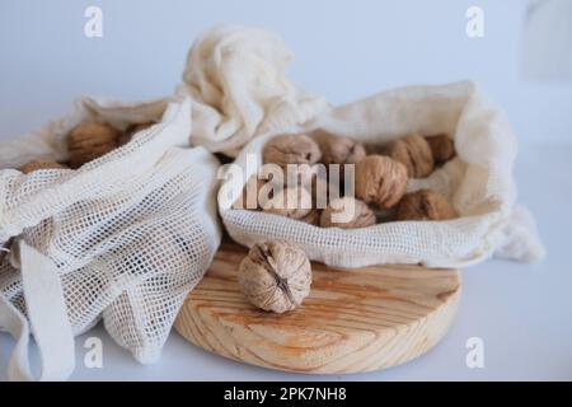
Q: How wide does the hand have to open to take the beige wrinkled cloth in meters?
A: around 0.085 m
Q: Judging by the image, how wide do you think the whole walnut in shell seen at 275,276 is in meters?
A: around 0.036 m
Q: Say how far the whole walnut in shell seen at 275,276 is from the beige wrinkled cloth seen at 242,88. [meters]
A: around 0.168 m
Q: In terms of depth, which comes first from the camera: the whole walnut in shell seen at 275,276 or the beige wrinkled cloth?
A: the whole walnut in shell
